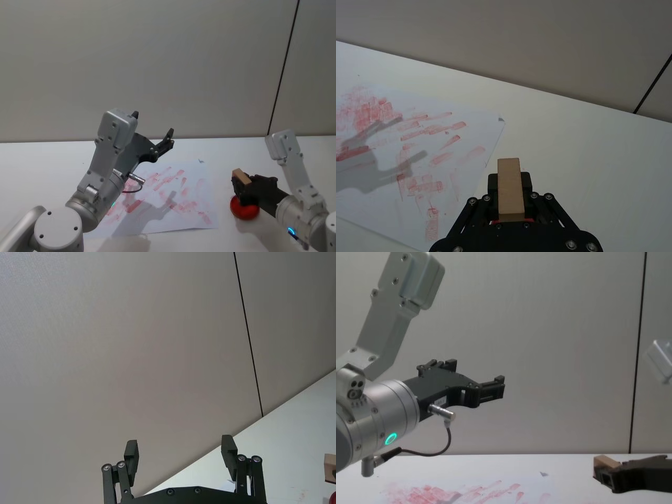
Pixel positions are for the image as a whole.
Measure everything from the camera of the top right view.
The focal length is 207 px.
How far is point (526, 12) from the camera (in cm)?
31.7
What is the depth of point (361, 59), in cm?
44.0
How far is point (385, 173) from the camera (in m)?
0.268
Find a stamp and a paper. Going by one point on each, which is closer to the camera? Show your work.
Stamp: at (509, 181), depth ~ 14.9 cm
Paper: at (404, 152), depth ~ 28.8 cm
Depths: 14.9 < 28.8
Closer: stamp
